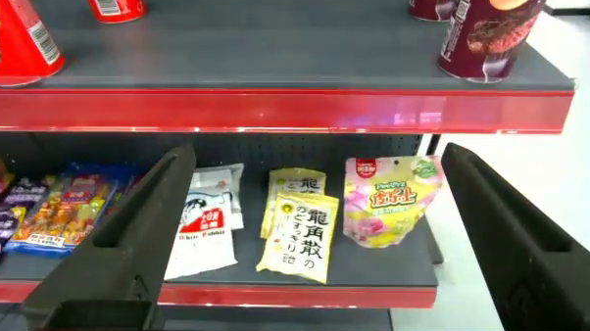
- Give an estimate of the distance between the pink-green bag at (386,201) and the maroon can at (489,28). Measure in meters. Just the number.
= 0.356
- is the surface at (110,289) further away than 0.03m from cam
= Yes.
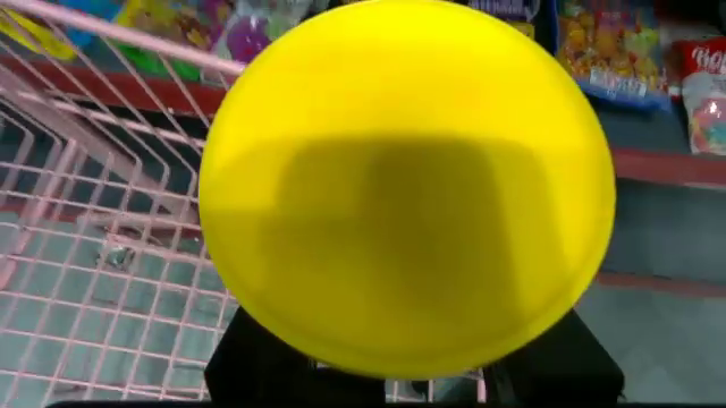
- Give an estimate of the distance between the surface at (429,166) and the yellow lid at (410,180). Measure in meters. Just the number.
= 0.004
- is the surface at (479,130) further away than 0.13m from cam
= No.
